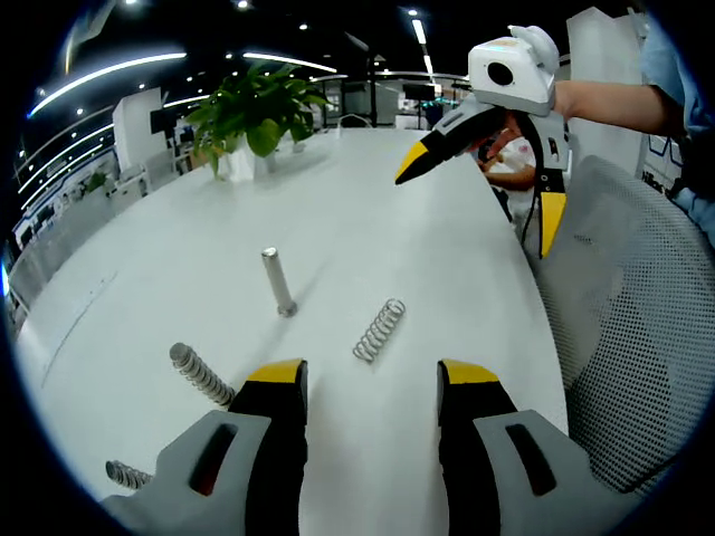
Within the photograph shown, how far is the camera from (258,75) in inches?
14.29

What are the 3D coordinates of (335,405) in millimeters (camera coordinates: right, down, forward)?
(-19, 86, 121)

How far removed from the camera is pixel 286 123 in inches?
18.58

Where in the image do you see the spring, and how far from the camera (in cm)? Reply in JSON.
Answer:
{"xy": [379, 328], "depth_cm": 16.3}

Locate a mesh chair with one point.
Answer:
(637, 336)

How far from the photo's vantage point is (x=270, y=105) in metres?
0.399

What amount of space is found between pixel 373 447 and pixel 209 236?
0.338m

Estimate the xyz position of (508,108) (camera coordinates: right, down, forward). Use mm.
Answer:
(131, -141, 157)

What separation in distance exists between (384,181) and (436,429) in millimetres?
424

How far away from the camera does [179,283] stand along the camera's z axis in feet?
0.691

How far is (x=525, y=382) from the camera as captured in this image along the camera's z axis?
12.0cm

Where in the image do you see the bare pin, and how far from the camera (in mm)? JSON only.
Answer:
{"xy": [277, 285], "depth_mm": 163}

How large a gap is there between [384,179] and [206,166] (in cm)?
90.8

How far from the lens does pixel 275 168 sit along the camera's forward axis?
22.98 inches

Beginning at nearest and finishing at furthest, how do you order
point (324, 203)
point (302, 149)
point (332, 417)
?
point (332, 417) < point (324, 203) < point (302, 149)

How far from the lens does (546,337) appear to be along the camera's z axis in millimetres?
146

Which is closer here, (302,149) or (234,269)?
(234,269)

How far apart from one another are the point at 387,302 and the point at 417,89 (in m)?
5.118

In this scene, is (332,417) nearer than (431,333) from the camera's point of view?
Yes

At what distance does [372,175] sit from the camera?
479mm
